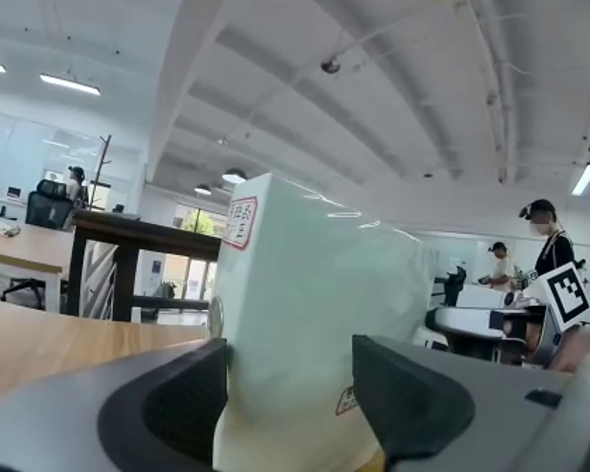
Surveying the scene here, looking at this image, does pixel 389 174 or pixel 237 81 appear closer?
pixel 237 81

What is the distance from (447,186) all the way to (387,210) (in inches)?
71.74

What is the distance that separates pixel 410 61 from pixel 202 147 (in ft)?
17.939

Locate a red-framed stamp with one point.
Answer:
(241, 221)

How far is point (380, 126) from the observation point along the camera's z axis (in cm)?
390.7

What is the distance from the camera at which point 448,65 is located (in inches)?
78.03

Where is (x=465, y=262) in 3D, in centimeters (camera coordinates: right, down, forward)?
(459.7, 73.5, 487.3)

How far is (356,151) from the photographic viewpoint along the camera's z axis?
5132mm

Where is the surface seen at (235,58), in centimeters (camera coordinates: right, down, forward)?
(-93.0, -279.5, 272.1)

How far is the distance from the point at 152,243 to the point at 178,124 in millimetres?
5488

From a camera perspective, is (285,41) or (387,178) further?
(387,178)

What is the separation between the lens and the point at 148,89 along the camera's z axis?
3.227m

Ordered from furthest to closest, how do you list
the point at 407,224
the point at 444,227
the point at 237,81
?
the point at 407,224, the point at 444,227, the point at 237,81

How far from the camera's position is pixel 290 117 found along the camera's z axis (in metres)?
4.237

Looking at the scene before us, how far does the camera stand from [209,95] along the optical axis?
3.645 metres

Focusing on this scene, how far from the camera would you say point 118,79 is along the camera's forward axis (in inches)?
114.58

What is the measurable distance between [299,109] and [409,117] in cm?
212.3

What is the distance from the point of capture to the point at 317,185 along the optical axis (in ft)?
24.324
